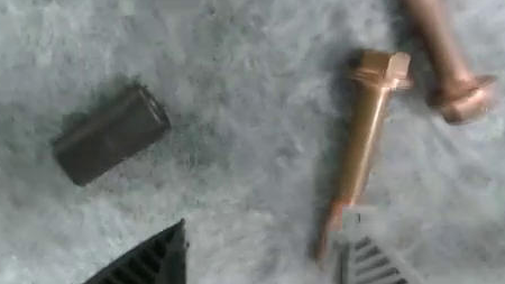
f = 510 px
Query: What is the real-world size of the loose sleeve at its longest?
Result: ~3.6 centimetres
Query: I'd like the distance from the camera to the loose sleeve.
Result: ~15.6 centimetres
